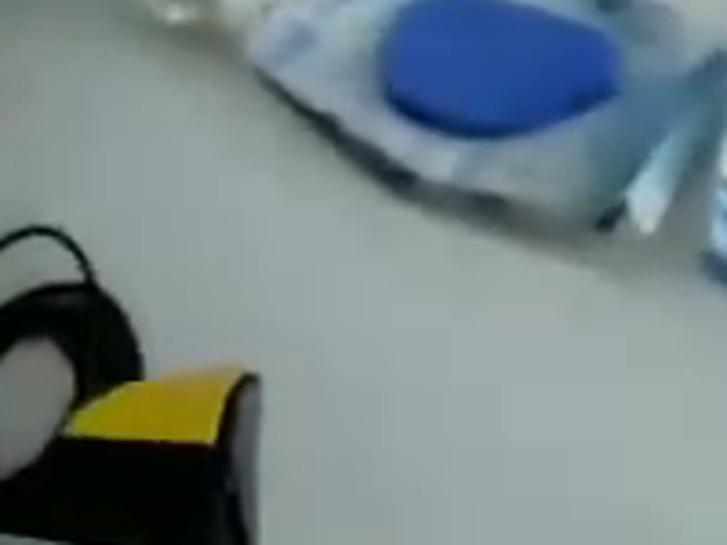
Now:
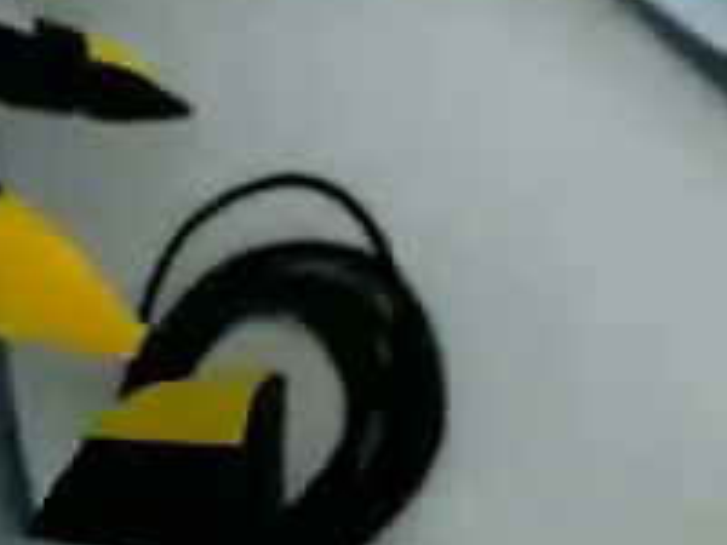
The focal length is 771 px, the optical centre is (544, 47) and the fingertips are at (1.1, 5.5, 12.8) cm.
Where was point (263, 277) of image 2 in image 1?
[28, 314]
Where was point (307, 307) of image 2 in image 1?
[58, 330]
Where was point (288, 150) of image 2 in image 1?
[33, 208]
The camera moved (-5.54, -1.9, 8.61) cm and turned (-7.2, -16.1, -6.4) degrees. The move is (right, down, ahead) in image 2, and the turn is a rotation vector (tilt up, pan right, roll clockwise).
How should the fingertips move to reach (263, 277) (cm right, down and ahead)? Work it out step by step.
In image 1: (28, 314)
Lens distortion: too large to triangulate
Depth: about 21.4 cm
Right of the camera: about -8.5 cm
Down from the camera: about 7.0 cm
From the fingertips = (right, down, depth) - fingertips = (-8.5, 7.0, 21.4) - (1.1, 5.5, 12.8) = (-9.6, 1.5, 8.6) cm
Would closing now pinch that exact spot? no
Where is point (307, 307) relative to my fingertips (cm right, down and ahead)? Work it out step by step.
In image 1: (58, 330)
Lens distortion: too large to triangulate
Depth: about 20.2 cm
Right of the camera: about -6.7 cm
Down from the camera: about 7.4 cm
From the fingertips = (right, down, depth) - fingertips = (-6.7, 7.4, 20.2) - (1.1, 5.5, 12.8) = (-7.8, 1.9, 7.4) cm
Would closing now pinch that exact spot? no
